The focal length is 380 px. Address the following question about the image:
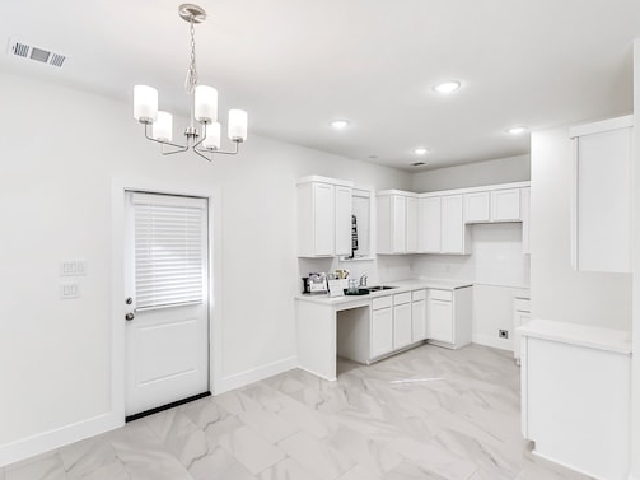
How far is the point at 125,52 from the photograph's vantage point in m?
2.34

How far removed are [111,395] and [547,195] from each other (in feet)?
14.4

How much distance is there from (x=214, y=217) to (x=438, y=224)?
11.2 ft

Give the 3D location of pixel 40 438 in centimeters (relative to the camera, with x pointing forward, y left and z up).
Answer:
(267, 201, -143)

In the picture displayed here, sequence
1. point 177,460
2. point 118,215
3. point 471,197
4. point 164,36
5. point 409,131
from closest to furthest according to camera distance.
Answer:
point 164,36 → point 177,460 → point 118,215 → point 409,131 → point 471,197

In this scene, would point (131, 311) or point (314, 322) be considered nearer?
point (131, 311)

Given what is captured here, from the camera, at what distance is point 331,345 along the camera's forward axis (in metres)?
4.04

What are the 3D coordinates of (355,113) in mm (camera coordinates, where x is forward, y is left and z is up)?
(3454, -326, 1150)

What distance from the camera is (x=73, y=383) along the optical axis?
2.84 meters

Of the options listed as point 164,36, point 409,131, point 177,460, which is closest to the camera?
point 164,36

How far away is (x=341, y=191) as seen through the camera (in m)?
4.63

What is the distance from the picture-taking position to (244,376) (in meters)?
3.90

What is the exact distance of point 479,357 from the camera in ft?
15.7

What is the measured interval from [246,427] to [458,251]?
12.3 ft

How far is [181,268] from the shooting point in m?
3.53

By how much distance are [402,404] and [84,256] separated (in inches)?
117

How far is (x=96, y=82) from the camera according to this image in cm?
274

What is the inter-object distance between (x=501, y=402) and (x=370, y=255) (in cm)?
246

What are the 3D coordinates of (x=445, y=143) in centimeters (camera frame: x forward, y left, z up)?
(447, -149, 114)

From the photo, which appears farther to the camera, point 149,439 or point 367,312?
point 367,312

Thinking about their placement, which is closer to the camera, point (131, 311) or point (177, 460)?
point (177, 460)

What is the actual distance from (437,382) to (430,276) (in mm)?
2345

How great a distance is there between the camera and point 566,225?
3.63 meters
